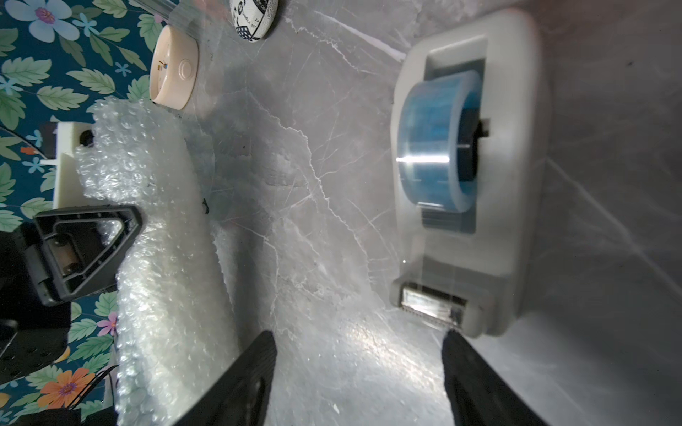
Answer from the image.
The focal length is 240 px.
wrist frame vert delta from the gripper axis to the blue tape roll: Up by 8.2 cm
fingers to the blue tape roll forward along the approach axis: 2.2 cm
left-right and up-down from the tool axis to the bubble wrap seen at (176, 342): Left by 13.1 cm, down by 7.5 cm
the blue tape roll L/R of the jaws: Right
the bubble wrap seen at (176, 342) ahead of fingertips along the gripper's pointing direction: 5.3 cm
